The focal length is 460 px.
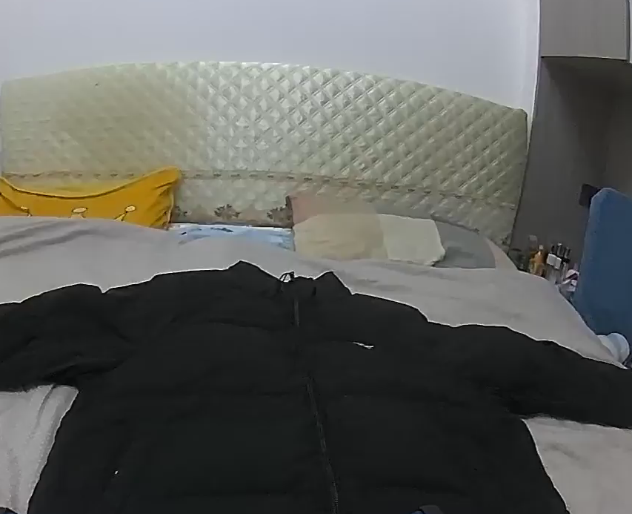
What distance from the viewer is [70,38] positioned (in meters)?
1.271

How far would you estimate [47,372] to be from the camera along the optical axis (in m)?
0.516

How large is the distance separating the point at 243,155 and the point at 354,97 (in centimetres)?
39.6

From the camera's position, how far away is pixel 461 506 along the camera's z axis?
1.254 feet

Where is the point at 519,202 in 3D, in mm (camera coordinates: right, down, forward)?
(737, -234, 1530)

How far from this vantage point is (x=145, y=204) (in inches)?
47.75

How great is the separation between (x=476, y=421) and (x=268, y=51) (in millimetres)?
1252

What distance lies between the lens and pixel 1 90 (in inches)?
48.40

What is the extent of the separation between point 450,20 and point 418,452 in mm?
1446

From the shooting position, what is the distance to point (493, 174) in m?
1.468

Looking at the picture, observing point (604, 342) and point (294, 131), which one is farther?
point (294, 131)

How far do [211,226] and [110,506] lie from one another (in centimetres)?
103.4

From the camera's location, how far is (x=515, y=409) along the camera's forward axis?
62.7 cm

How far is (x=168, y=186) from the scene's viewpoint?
1.296 meters

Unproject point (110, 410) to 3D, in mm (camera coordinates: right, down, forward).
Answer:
(-236, 172, 462)

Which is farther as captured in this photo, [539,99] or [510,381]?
[539,99]

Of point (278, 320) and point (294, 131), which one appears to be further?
point (294, 131)

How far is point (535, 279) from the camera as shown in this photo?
117.1 centimetres

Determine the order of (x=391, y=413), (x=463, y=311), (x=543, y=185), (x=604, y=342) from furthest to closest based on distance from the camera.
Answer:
(x=543, y=185)
(x=604, y=342)
(x=463, y=311)
(x=391, y=413)

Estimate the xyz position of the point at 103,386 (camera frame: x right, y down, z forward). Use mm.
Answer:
(-265, 156, 508)

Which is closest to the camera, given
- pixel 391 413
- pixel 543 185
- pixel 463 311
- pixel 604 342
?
pixel 391 413

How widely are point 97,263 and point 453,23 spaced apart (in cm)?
136.5

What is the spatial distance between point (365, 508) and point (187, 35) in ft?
4.670
